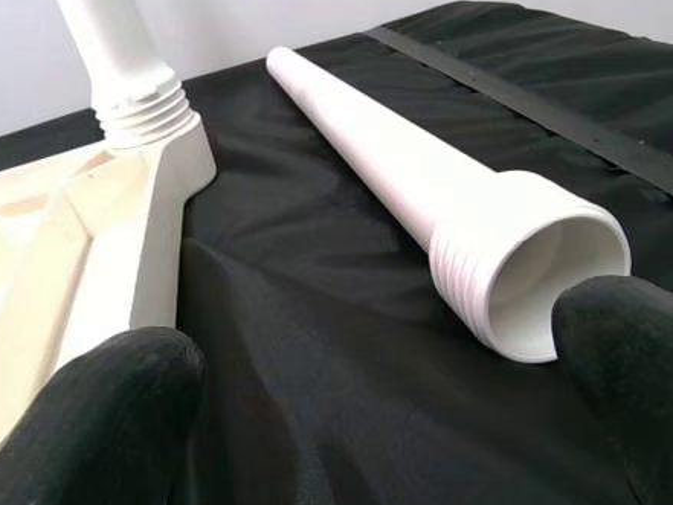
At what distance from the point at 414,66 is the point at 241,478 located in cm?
36.9

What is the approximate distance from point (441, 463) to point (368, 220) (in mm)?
130

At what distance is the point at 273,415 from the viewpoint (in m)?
0.16

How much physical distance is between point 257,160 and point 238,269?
11.8 cm

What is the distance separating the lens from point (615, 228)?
145mm

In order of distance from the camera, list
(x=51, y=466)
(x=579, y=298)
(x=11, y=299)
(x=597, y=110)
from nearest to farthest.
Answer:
1. (x=51, y=466)
2. (x=579, y=298)
3. (x=11, y=299)
4. (x=597, y=110)

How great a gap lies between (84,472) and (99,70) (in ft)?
0.86

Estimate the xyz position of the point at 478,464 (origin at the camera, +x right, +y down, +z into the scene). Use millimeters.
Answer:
(31, 47, 135)

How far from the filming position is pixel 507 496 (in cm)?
12.7

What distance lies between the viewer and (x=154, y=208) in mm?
250

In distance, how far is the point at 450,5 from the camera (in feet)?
1.59

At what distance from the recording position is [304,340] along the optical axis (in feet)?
0.61

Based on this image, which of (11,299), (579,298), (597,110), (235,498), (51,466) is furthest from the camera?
(597,110)

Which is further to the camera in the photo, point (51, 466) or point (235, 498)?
point (235, 498)

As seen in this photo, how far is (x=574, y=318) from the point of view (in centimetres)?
9.6

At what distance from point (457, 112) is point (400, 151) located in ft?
0.49

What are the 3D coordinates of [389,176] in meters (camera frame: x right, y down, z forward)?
(0.017, -0.024, 0.200)

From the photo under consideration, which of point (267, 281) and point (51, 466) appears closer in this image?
point (51, 466)

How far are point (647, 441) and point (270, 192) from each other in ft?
0.80

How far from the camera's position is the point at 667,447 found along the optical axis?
0.07 m

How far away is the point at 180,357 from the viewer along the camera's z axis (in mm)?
91

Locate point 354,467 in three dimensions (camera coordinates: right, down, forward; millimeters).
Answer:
(4, 50, 143)

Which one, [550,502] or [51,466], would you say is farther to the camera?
[550,502]
